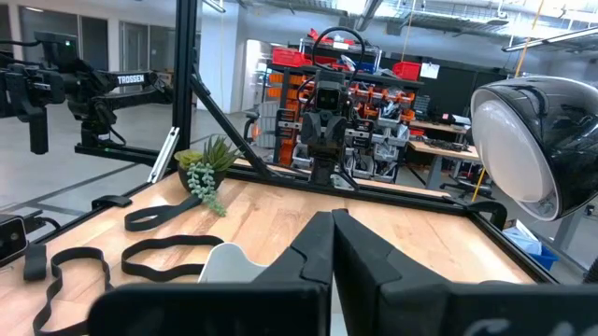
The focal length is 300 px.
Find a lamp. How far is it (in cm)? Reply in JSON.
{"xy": [534, 112], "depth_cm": 22.9}
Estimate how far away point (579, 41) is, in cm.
418.2
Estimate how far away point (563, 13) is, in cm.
402.4
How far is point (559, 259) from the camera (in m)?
2.404
